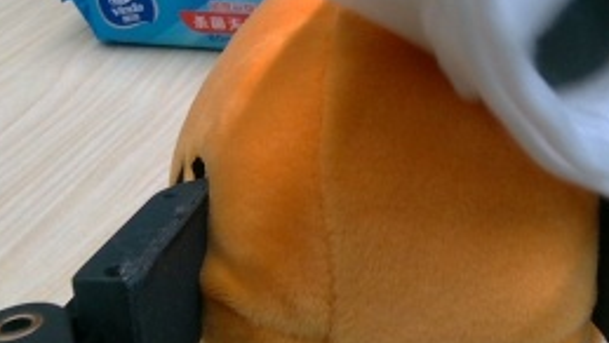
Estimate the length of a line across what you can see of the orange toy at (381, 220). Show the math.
Real size ≈ 6.2 cm
Edge pixels: (210, 220), (596, 220)
Size in the image = 596 − 210 = 386 px
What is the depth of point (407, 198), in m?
0.07
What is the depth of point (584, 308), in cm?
8.1
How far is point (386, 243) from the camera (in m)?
0.07
